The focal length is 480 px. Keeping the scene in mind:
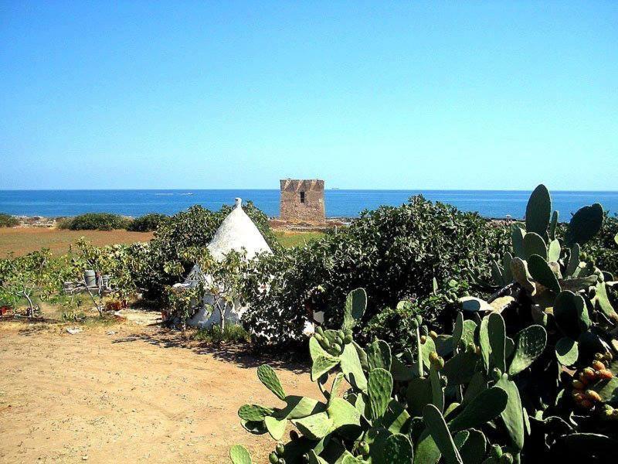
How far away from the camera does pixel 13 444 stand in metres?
5.50

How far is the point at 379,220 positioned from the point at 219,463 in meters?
5.18

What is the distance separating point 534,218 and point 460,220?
6.33 m

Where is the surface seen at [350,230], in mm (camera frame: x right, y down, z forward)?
(800, -37, 9273)

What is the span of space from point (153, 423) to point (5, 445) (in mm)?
1606

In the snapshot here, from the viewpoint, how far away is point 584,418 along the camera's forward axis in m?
1.90

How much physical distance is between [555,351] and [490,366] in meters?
0.31

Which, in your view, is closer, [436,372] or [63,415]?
[436,372]

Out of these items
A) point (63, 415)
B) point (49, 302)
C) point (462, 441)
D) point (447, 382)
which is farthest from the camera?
point (49, 302)

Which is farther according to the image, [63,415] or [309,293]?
[309,293]

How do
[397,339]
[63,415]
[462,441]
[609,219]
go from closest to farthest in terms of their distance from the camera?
[462,441] < [63,415] < [397,339] < [609,219]

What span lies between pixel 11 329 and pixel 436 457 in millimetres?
11998

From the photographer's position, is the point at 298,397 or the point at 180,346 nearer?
the point at 298,397

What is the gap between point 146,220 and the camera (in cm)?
3962

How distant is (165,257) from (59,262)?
2760 millimetres

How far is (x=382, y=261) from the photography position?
8734 mm

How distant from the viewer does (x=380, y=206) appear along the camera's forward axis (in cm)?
894

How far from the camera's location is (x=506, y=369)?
1805mm

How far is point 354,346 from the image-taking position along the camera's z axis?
7.01ft

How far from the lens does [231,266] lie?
10.0 meters

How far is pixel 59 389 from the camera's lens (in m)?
7.14

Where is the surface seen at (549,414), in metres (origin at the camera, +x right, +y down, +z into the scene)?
(1.00, 0.76, 1.99)

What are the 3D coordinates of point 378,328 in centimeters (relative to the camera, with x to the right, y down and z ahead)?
(112, 156, 775)
